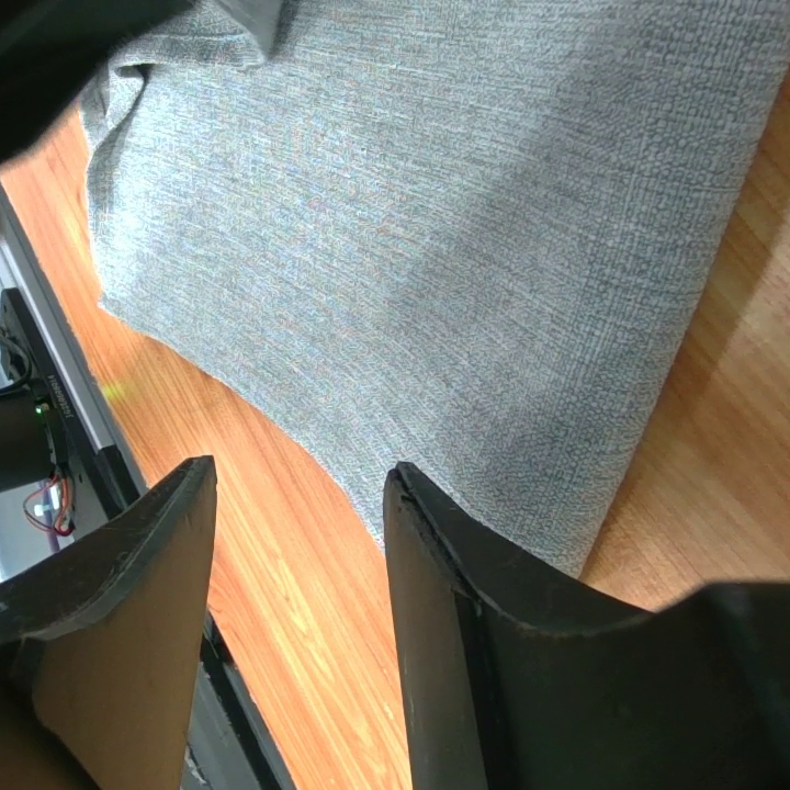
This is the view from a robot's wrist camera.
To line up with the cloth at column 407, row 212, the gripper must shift right.
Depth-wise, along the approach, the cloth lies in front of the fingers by 6.5 cm.
